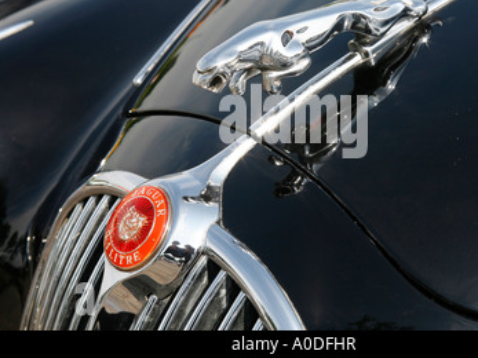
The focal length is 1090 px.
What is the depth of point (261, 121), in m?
0.748
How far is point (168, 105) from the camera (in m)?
0.828
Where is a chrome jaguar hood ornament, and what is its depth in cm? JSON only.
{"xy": [300, 40], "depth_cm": 73.7}
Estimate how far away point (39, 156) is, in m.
0.886
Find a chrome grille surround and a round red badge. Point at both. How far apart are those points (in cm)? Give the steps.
Chrome grille surround: at (183, 307), depth ≈ 69.9 cm
Round red badge: at (137, 227), depth ≈ 70.5 cm
Offset across the image ≈ 5.9 cm
Depth offset = 70.5 - 69.9 = 0.6 cm
Total distance = √(offset across the image² + depth offset²) = √(5.9² + 0.6²) = 5.9 cm
